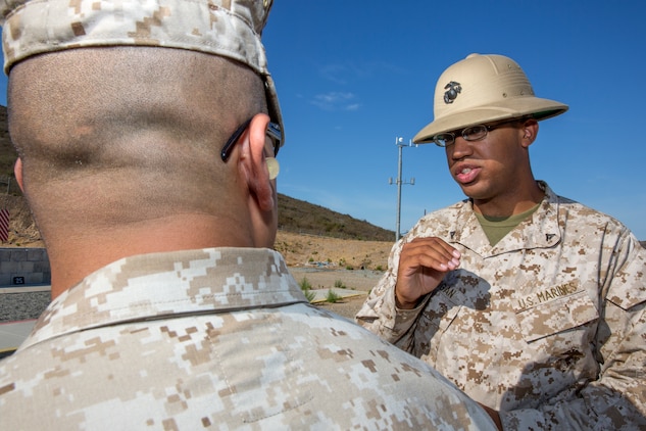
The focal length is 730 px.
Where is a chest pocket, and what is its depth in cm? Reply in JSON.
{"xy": [556, 316], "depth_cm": 129.3}
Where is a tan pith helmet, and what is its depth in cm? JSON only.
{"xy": [484, 95], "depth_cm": 141.1}
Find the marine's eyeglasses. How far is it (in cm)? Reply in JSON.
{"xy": [467, 133], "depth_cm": 140.7}
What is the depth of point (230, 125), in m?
0.830
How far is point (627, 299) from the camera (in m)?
1.246
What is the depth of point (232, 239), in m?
0.821
